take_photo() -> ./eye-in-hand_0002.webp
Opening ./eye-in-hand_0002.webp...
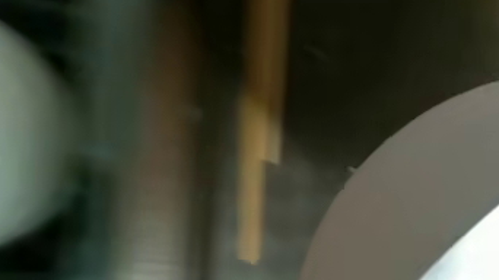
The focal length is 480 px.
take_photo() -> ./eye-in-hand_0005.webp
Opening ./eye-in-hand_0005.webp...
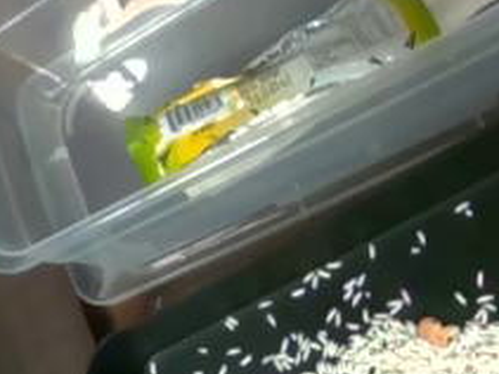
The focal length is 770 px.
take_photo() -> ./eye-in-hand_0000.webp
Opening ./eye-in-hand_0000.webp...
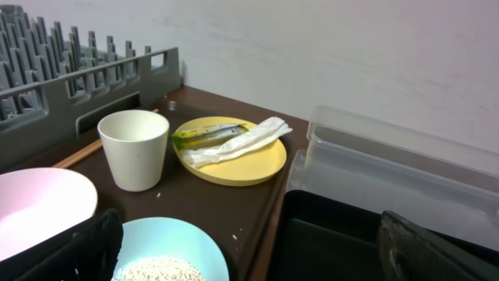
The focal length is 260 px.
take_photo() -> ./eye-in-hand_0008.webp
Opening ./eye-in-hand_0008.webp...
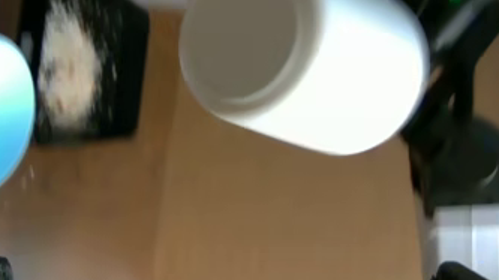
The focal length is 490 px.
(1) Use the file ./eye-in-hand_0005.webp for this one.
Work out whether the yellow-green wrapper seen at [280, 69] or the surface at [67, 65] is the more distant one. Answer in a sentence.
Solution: Ranking the yellow-green wrapper seen at [280, 69] and the surface at [67, 65] by depth, the farther comes out as the surface at [67, 65].
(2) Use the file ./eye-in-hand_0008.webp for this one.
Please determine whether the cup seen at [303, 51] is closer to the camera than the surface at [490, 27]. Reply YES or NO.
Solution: YES.
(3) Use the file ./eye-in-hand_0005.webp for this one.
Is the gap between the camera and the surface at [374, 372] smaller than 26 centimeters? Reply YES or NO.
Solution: NO.
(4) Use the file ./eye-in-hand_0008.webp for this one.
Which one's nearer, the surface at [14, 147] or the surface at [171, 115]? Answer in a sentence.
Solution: Depth-wise, of the surface at [14, 147] and the surface at [171, 115], the nearer is the surface at [14, 147].
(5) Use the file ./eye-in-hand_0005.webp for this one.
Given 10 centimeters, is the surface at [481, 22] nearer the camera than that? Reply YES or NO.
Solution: NO.
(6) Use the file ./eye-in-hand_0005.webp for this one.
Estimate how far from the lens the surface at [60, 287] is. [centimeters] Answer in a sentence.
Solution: As far as I can tell, the surface at [60, 287] is 39.0 centimeters from the camera.
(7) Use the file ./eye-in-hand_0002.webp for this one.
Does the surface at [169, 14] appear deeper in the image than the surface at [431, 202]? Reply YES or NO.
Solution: YES.
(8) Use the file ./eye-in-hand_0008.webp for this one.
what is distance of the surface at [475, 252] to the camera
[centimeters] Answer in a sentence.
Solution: The camera is separated from the surface at [475, 252] by 34.2 centimeters.
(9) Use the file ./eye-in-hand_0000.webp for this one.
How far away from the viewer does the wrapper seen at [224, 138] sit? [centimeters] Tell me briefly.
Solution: The depth of the wrapper seen at [224, 138] is 43.4 centimeters.
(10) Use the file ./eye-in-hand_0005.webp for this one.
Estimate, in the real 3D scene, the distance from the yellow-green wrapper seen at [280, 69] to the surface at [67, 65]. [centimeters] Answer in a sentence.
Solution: Between the yellow-green wrapper seen at [280, 69] and the surface at [67, 65], the distance is 12.3 centimeters.
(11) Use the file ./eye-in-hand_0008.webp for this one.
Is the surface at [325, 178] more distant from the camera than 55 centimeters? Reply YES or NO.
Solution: YES.
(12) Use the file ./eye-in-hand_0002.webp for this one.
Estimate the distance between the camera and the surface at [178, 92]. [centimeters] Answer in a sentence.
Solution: Relative to the camera, the surface at [178, 92] sits at a depth of 20.5 centimeters.
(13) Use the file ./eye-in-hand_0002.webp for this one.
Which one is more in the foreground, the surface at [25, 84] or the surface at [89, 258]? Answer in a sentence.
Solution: Of the two, the surface at [25, 84] and the surface at [89, 258], the one nearest the camera is the surface at [25, 84].
